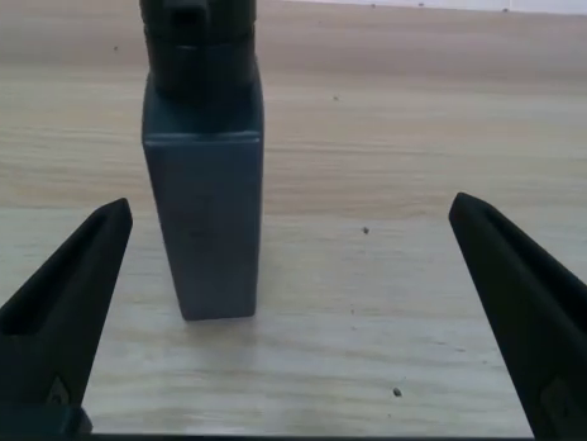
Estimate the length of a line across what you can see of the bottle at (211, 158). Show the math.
True size: about 3.3 cm
Endpoints: (146, 160), (262, 158)
Size in pixels = sqrt((262 - 146)^2 + (160 - 158)^2) = 116 px
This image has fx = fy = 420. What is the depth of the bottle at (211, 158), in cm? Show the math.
Depth = focal length * true size / size in pixels = 420 * 3.3 / 116 = 11.9 cm
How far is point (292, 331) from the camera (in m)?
0.196
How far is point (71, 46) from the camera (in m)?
0.363
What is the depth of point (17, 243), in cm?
22.0
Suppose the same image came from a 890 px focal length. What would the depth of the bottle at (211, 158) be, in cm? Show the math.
Depth = focal length * true size / size in pixels = 890 * 3.3 / 116 = 25.3 cm
